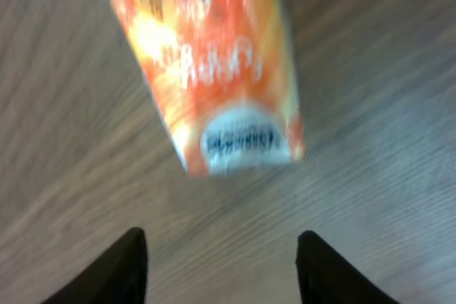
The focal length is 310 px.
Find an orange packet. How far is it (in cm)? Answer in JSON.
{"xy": [199, 12], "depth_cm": 9.7}
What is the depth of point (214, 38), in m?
0.100
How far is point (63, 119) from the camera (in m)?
0.159
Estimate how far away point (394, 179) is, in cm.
14.4
